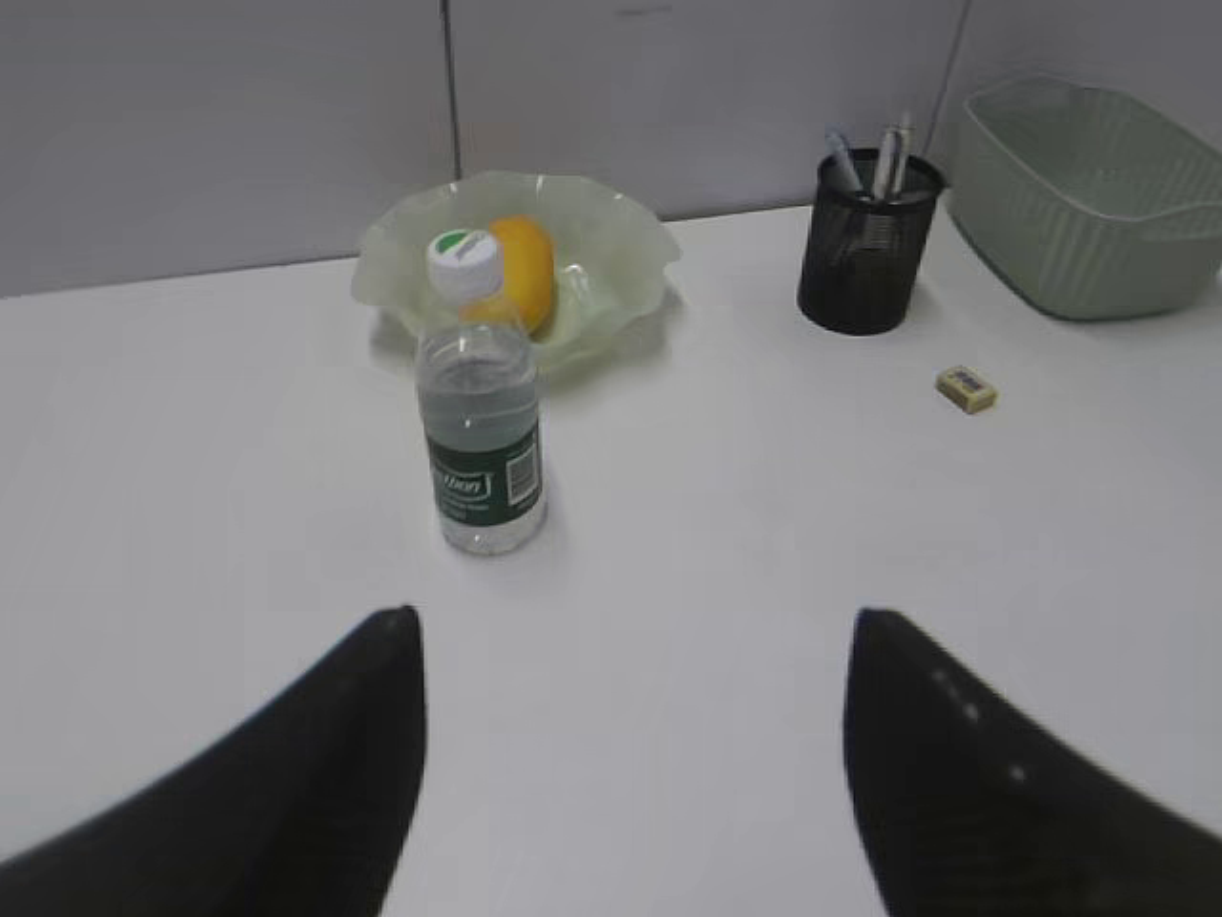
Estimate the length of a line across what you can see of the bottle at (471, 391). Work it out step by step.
Actual size ≈ 5.5 cm
Opposite edges: (419, 396), (535, 387)
Apparent size = √((535 − 419)² + (396 − 387)²) = 116 px
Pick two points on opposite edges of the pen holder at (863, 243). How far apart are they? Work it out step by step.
Actual size ≈ 7.3 cm
Opposite edges: (810, 233), (921, 252)
Apparent size = √((921 − 810)² + (252 − 233)²) = 113 px
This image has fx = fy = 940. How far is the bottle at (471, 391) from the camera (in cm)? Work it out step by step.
Depth = focal length × actual size / apparent size = 940 × 5.5 / 116 = 44.6 cm
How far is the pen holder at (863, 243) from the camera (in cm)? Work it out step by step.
Depth = focal length × actual size / apparent size = 940 × 7.3 / 113 = 60.7 cm
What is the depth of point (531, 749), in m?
0.415
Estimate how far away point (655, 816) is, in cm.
39.3
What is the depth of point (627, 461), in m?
0.556
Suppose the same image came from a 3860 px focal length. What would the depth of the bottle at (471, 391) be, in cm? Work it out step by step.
Depth = focal length × actual size / apparent size = 3860 × 5.5 / 116 = 183.0 cm
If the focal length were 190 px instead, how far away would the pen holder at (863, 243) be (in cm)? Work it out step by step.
Depth = focal length × actual size / apparent size = 190 × 7.3 / 113 = 12.3 cm
